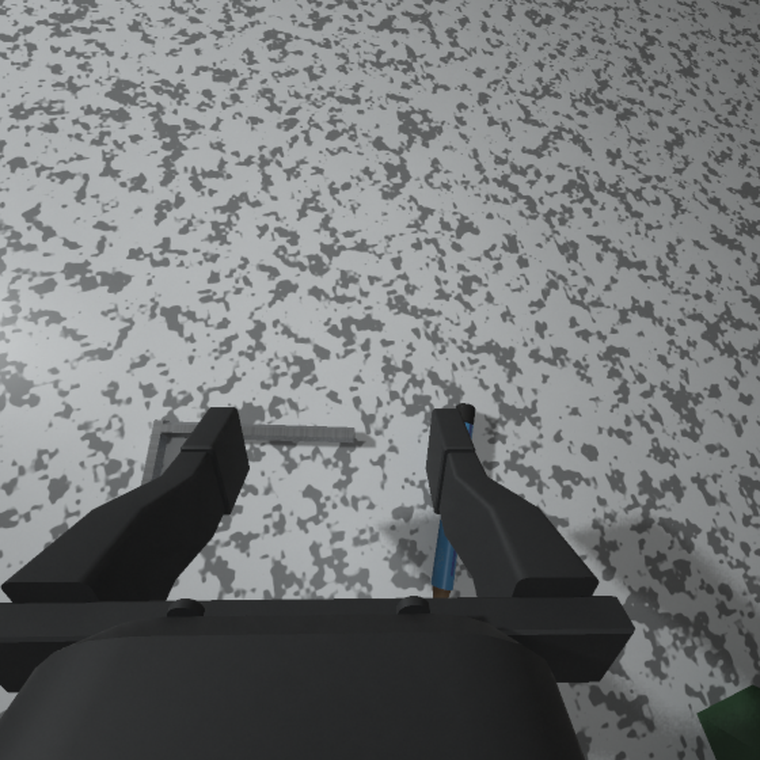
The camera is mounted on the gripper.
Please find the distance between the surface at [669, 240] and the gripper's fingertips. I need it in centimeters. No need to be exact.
24 centimeters.
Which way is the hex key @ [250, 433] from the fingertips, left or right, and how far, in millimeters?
Left by 40 millimeters.
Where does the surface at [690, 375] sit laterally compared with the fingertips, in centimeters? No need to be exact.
Right by 18 centimeters.
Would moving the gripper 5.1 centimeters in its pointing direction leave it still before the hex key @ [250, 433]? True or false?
False.
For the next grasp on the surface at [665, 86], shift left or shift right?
Right.
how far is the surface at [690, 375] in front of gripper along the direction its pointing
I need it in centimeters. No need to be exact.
7 centimeters.
